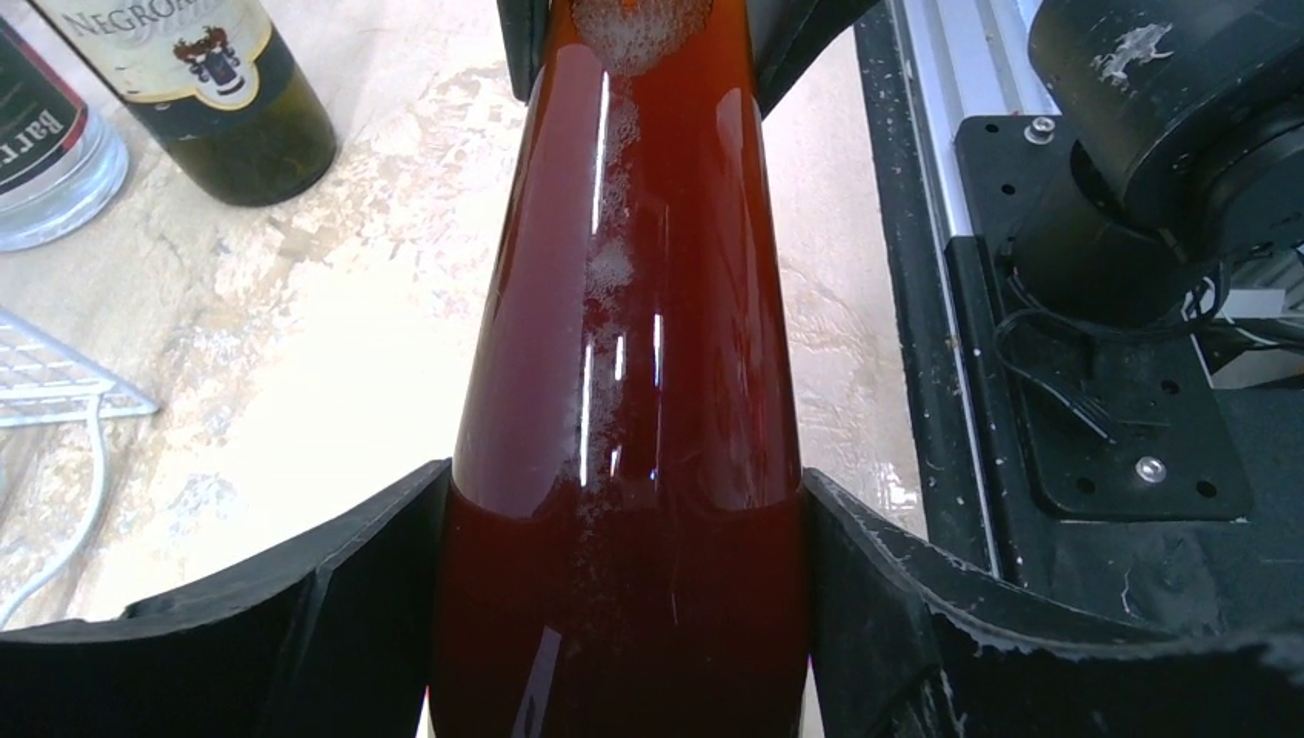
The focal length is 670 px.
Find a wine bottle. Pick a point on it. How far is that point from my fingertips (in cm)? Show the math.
Where the fingertips would meet: at (627, 482), depth ≈ 14.8 cm
Wine bottle: at (622, 585), depth ≈ 9.9 cm
Forward = object depth - fingertip depth = 9.9 - 14.8 = -4.9 cm
Right of the fingertips ≈ 0.2 cm
Down from the fingertips ≈ 0.7 cm
Total distance = √(forward² + right² + down²) = √((-4.9)² + 0.2² + 0.7²) = 5.0 cm
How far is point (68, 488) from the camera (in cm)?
26.5
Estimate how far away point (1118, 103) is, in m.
0.176
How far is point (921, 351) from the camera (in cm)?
28.0
